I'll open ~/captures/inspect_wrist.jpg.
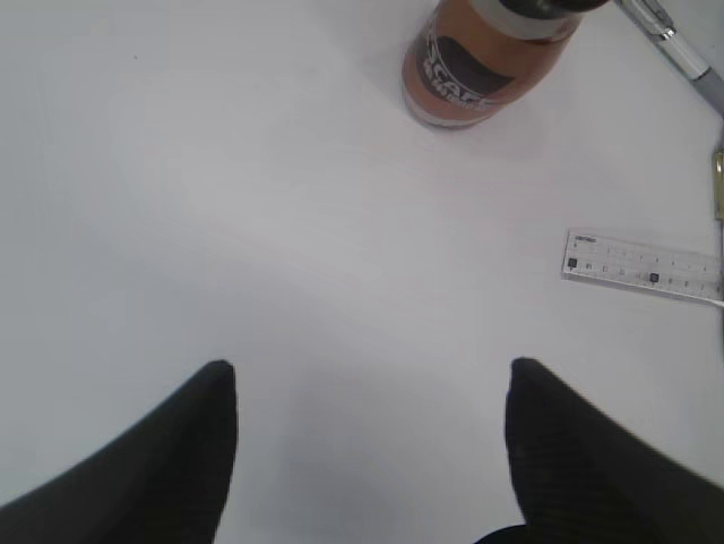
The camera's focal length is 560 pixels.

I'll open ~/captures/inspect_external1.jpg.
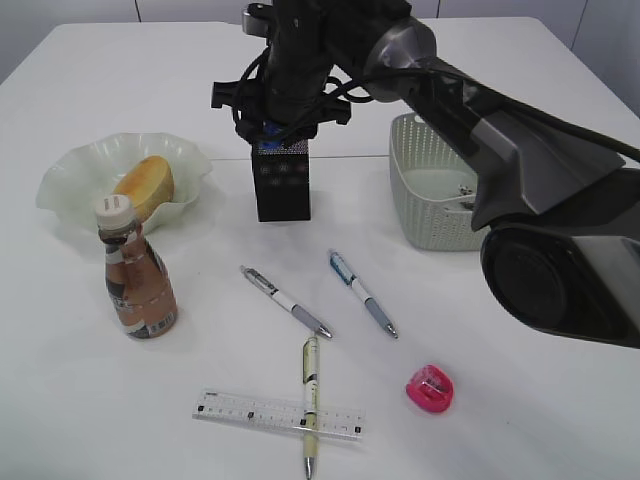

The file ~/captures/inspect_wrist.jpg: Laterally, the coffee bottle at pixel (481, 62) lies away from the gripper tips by 2 inches to the right.
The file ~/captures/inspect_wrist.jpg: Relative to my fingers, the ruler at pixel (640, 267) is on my right.
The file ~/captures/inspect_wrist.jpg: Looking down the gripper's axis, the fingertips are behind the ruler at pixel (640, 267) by 8 inches.
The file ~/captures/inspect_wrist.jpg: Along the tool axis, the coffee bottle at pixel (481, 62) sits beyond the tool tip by 5 inches.
